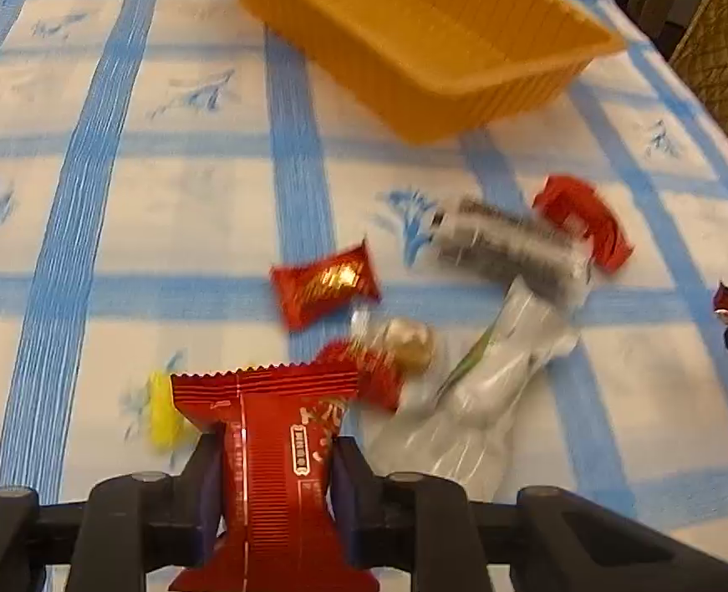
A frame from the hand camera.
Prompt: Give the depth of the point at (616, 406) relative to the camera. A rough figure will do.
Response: Depth: 28 centimetres.

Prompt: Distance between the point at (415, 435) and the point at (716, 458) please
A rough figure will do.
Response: 17 centimetres

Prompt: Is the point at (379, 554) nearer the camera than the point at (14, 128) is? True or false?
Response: True.

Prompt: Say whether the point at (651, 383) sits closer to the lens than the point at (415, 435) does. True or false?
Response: False.

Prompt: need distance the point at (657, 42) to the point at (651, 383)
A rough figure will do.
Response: Somewhere around 301 centimetres.

